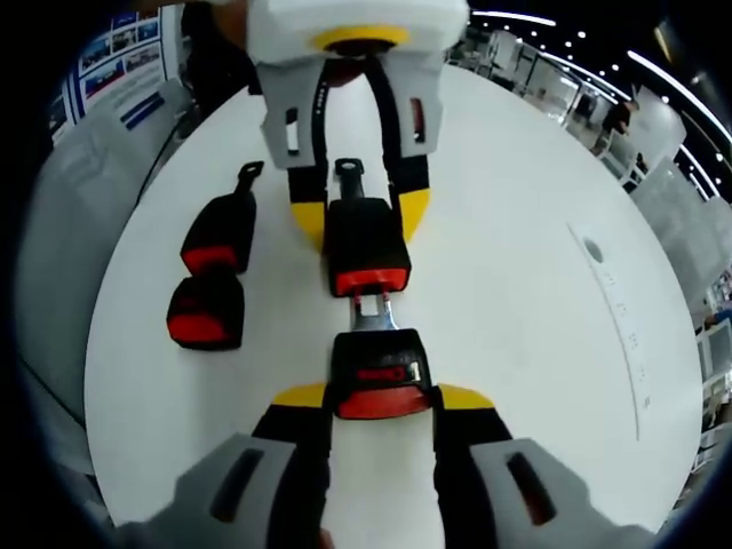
<question>what's the real distance the surface at (211, 321) to the surface at (345, 463)
In cm, please.</question>
<answer>10.9 cm</answer>
<question>What's the distance from my viewpoint to the surface at (345, 463) in cm?</question>
<answer>10.6 cm</answer>
<question>Find the depth of the surface at (235, 98). In cm, please.</question>
<answer>40.4 cm</answer>
<question>Can you measure the surface at (525, 350) to the surface at (452, 87) in cm?</question>
<answer>78.2 cm</answer>
<question>In this photo, does the surface at (384, 143) lie less than 30 cm from the point the shot was taken from?</question>
<answer>yes</answer>
<question>Depth ordering question: the surface at (482, 223) in front of the surface at (211, 321) relative to the camera?</question>
<answer>no</answer>
<question>Roughly how far is the surface at (482, 223) from the surface at (384, 143) in the actual scene in cm?</question>
<answer>13.1 cm</answer>
<question>What is the depth value of the surface at (452, 87) in cm?</question>
<answer>55.1 cm</answer>
